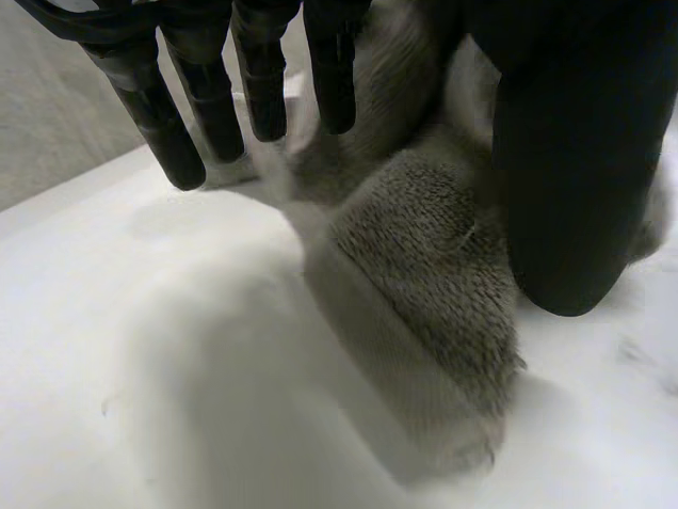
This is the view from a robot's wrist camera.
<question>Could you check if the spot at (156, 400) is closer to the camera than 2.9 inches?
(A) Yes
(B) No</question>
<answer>(B)</answer>
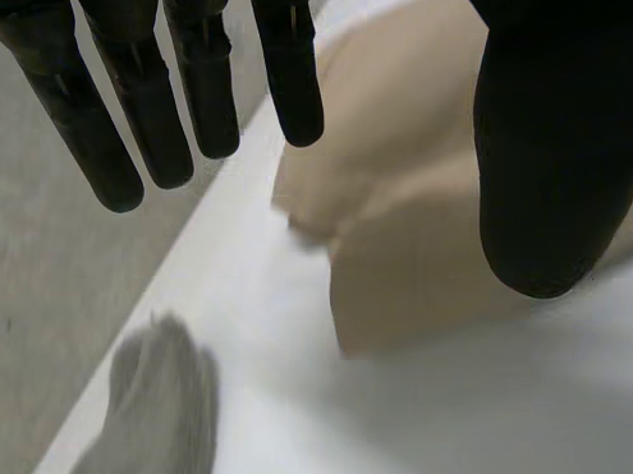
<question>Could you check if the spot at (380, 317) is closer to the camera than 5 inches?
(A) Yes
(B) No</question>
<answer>(B)</answer>
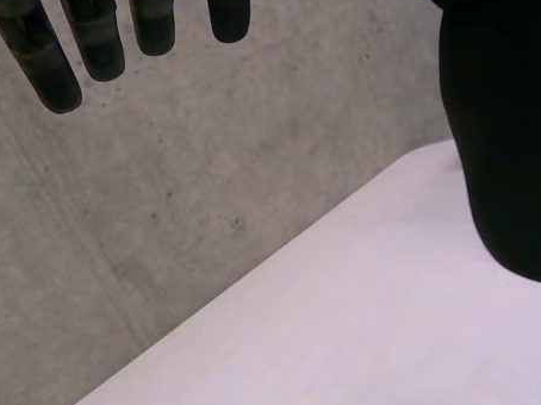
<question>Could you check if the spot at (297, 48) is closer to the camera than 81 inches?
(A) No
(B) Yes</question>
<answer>(B)</answer>
